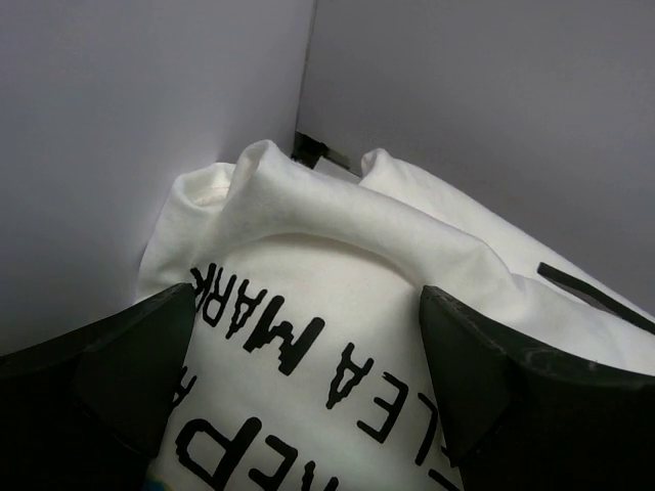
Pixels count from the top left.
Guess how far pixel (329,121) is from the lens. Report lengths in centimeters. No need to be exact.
about 23 centimeters
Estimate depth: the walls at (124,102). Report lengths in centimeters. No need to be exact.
about 11 centimeters
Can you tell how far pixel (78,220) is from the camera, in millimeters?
about 110 millimeters
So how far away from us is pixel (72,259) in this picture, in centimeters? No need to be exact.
about 11 centimeters
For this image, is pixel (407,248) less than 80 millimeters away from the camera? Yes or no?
no
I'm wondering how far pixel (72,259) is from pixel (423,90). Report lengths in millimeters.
about 156 millimeters
